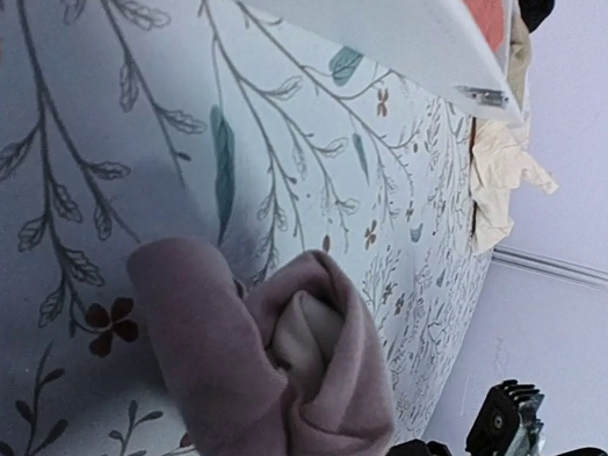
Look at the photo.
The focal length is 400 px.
In camera coordinates, the spot at (x=248, y=130) has a depth of 10.3 centimeters.
From the viewpoint of this photo, the spot at (x=393, y=316) is 25.5 centimeters away.
In camera coordinates, the spot at (x=473, y=334) has a depth of 80.3 centimeters.
